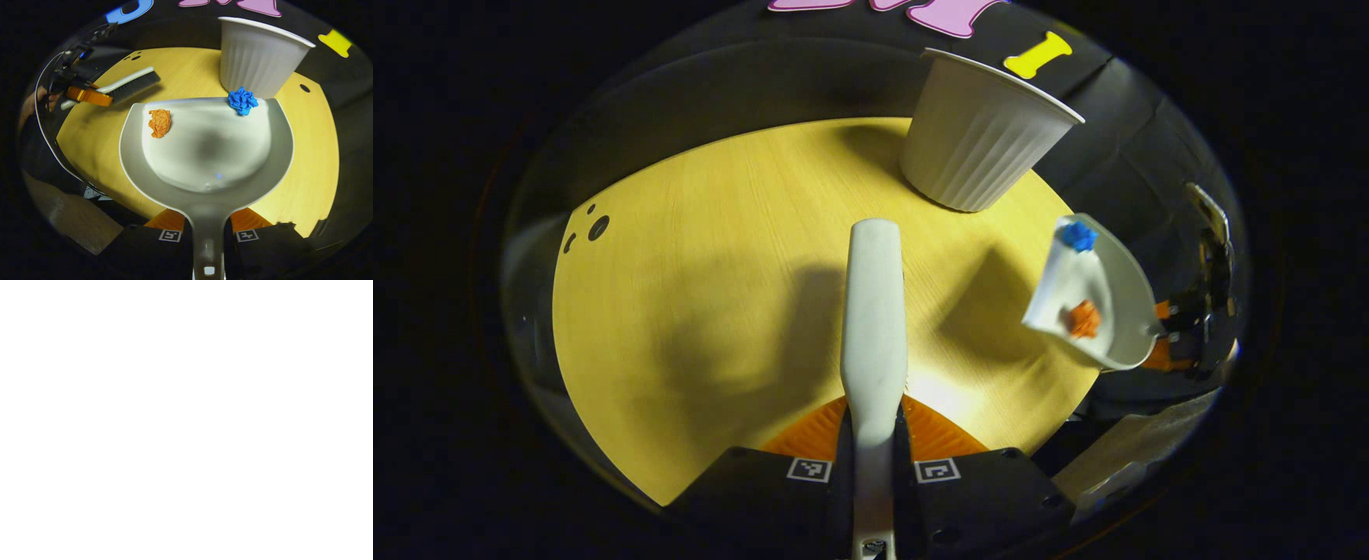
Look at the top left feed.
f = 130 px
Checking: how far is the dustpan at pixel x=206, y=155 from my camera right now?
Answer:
6.5 inches.
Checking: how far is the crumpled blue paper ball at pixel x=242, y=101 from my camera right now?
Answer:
6.3 inches.
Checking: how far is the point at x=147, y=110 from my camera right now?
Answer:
7.7 inches.
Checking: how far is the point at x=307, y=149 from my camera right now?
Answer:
7.5 inches.
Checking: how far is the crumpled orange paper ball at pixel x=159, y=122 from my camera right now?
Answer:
7.1 inches.
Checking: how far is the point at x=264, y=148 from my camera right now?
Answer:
5.7 inches.
